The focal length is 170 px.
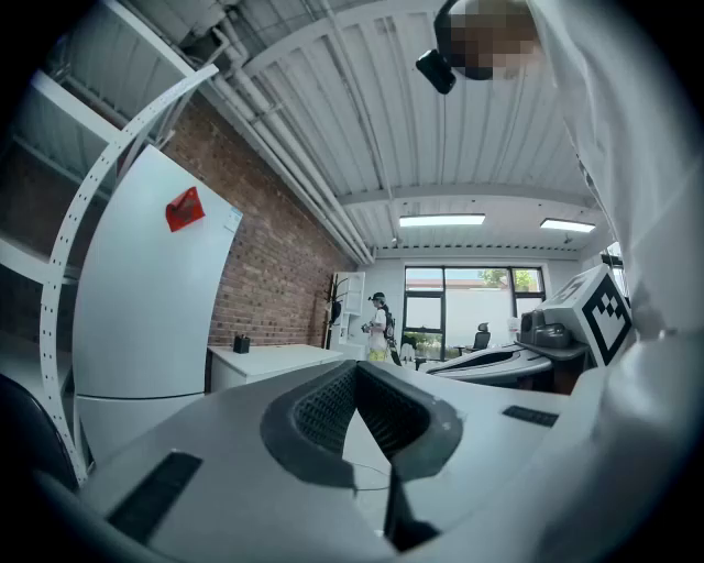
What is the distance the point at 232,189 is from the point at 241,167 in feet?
0.83

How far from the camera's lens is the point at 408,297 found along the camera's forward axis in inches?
147.55

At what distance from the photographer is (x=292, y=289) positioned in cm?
193.9

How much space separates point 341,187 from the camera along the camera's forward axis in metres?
2.23

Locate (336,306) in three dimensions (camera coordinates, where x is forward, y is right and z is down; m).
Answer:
(2.245, -0.251, 0.373)

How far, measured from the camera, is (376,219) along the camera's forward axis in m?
2.89

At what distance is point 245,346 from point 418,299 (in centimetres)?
348.0

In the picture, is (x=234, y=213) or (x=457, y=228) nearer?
(x=234, y=213)

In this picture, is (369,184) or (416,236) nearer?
(369,184)

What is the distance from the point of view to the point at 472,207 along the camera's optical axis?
2.17 meters

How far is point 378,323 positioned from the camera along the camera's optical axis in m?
2.52

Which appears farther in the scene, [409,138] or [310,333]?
[310,333]

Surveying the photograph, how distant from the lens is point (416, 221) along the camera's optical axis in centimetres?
212.6

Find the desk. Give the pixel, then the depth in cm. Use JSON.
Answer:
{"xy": [275, 356], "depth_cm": 119.6}

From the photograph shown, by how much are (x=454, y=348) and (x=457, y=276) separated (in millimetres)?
1612

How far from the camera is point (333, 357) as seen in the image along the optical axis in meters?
1.60

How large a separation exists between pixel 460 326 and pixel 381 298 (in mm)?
2099

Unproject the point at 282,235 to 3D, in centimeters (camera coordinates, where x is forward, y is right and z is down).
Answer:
(175.2, -81.3, -48.9)
